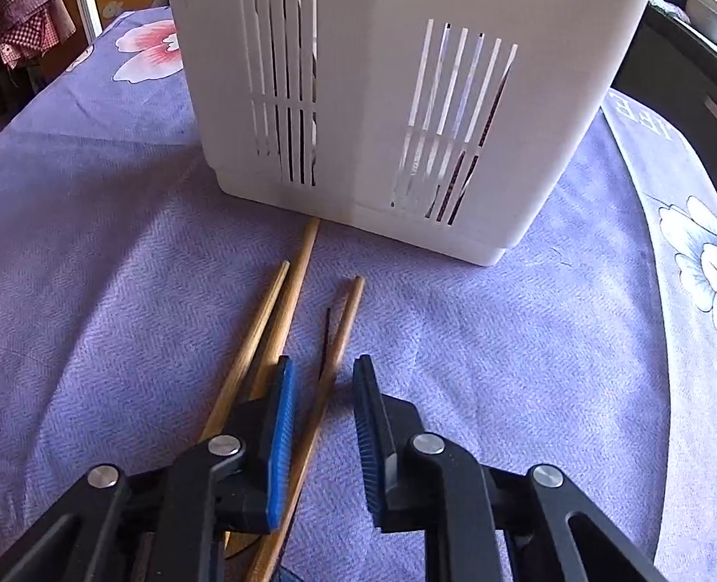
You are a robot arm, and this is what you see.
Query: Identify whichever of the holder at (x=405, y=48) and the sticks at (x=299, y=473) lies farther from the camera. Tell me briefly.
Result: The sticks, it's more distant.
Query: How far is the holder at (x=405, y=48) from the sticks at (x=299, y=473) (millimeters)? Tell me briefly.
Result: Roughly 124 millimetres.
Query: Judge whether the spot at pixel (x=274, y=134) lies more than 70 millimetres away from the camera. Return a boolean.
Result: True
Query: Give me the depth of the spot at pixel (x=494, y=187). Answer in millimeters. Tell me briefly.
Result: Roughly 121 millimetres from the viewpoint.
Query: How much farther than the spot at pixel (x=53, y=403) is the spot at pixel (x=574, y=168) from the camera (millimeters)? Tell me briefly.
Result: Estimated 101 millimetres.
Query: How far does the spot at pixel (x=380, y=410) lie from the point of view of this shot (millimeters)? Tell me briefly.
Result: About 93 millimetres from the camera.
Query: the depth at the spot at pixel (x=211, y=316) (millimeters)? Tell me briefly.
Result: Its depth is about 136 millimetres.
